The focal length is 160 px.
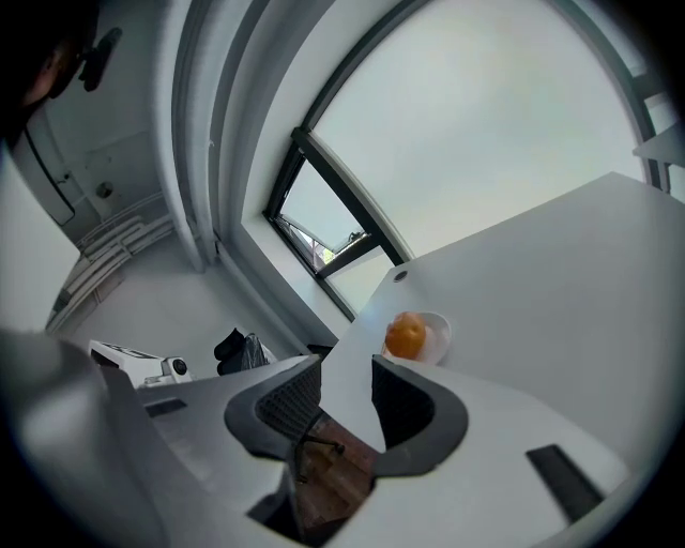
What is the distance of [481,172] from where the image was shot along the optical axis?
0.541m

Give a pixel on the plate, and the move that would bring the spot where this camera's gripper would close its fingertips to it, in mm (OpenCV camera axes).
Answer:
(438, 330), offset (181, 49, 159)

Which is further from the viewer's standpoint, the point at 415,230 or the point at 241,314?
the point at 241,314

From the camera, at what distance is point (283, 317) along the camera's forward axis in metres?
2.042

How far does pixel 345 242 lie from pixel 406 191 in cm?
82.1

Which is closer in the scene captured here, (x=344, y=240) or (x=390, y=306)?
(x=390, y=306)

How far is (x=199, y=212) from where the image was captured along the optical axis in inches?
40.79

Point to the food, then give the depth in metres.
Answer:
(404,337), 0.243 metres

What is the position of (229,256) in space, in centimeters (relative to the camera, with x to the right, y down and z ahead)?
(-140.0, -22.5, 174.0)

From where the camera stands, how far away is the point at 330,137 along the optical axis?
0.828 meters

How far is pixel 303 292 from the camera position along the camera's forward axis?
1.541 m

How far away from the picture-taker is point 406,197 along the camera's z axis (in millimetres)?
828

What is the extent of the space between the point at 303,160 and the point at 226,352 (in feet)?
5.531

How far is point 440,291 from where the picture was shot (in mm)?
355

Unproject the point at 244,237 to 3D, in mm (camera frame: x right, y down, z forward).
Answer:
(-1033, -392, 1510)

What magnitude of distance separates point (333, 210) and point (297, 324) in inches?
62.52

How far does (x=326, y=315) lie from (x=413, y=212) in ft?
4.008

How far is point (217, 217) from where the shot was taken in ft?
4.578

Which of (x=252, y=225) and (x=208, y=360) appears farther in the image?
(x=208, y=360)
